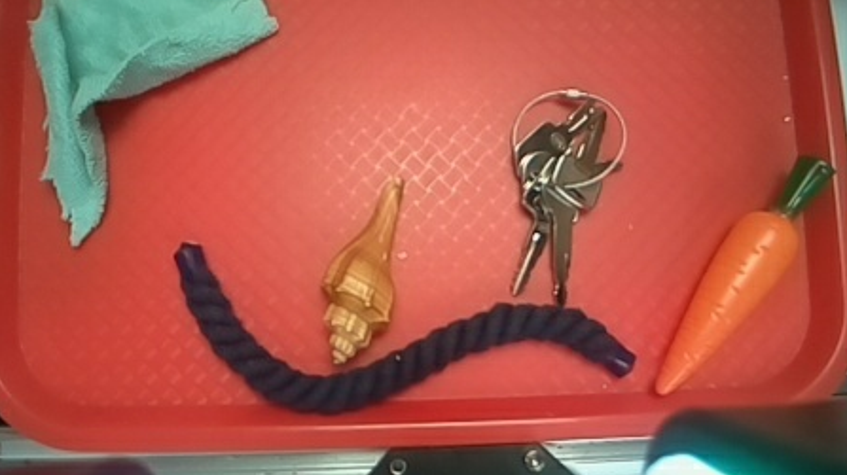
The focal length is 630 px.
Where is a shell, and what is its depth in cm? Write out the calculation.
Position in the image: (360, 290)
Endpoints: (328, 269), (390, 274)
Span in pixels = √((390 - 328)² + (274 - 269)²) = 62 px
True span ≈ 2.7 cm
Distance = focal length · true span / span in pixels = 630 · 2.7 / 62 = 27.4 cm
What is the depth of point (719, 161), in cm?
29.1
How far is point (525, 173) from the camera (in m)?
0.280
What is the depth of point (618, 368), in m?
0.274
